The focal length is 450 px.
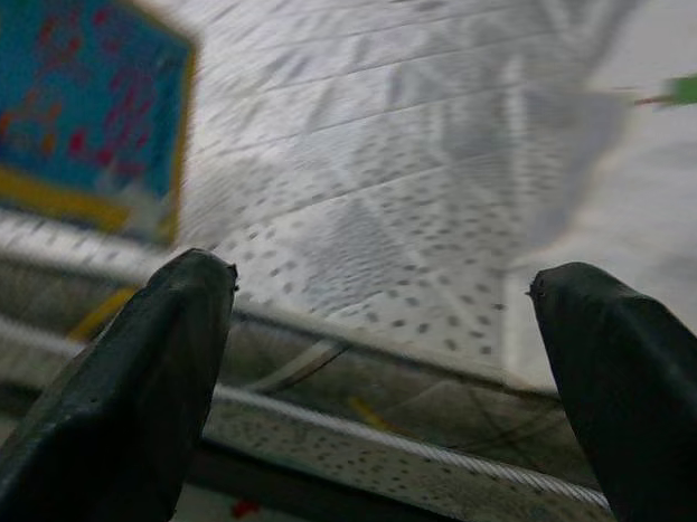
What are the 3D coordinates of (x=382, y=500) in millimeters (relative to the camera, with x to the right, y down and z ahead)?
(32, 226, 431)

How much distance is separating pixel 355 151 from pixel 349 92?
11.9 cm

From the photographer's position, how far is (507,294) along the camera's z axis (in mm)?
300

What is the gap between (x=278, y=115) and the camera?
0.462 meters

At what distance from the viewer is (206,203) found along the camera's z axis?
1.206 ft

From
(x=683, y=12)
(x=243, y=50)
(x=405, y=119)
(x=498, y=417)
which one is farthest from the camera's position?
(x=243, y=50)

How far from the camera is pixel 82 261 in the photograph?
329 mm

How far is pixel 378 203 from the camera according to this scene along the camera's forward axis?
36.9 centimetres

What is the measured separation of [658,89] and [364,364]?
0.836 ft

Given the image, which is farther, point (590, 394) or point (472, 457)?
point (472, 457)

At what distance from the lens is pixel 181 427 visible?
0.073 m

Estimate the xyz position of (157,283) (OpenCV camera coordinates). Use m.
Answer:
(-0.033, 0.004, 0.077)

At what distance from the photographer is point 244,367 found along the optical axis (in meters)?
0.309

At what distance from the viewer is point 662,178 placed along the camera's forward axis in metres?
0.244

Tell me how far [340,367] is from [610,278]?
22.5 cm

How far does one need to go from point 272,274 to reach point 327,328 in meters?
0.058

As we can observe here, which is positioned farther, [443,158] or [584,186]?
[443,158]

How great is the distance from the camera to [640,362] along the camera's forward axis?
0.216ft

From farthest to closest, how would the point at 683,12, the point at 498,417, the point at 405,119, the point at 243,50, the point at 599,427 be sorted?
the point at 243,50 → the point at 405,119 → the point at 683,12 → the point at 498,417 → the point at 599,427

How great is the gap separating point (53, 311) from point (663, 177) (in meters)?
0.411

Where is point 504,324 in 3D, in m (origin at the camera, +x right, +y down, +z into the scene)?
(0.102, 0.042, 0.298)

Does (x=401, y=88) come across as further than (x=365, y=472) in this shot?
Yes

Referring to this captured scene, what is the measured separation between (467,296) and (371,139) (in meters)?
0.195
